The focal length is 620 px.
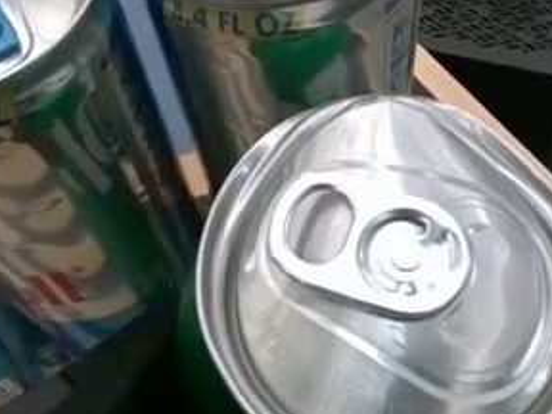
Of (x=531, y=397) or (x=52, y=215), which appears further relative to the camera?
(x=52, y=215)

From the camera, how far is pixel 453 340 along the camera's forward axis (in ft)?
0.26

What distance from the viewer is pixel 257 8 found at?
3.84 inches

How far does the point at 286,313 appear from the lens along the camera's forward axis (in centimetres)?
8.2

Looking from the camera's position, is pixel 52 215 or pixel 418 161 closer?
pixel 418 161

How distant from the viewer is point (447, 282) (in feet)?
0.26

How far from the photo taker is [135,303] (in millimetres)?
151

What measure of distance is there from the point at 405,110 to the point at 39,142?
6.1 cm

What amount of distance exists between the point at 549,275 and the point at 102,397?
0.06 m

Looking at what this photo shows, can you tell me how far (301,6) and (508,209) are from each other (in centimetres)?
4.4

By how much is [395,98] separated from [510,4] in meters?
0.68

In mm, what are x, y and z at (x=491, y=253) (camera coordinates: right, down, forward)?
(29, 6, 82)

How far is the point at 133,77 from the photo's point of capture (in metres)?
0.12

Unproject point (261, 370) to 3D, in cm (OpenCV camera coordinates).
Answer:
(-0.2, 2.1, 8.0)

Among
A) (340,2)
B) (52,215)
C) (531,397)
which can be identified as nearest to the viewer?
(531,397)

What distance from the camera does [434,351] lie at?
7.7cm

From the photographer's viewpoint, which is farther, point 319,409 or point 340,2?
point 340,2

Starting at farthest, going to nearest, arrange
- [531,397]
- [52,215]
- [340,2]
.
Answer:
[52,215] → [340,2] → [531,397]

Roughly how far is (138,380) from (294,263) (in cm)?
2.4

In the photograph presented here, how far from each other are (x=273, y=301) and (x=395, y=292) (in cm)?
1.6

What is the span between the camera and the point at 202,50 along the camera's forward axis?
0.354ft

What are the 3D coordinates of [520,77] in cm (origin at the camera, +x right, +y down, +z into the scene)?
(25.9, -13.6, 64.1)

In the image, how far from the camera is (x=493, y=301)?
0.259 feet
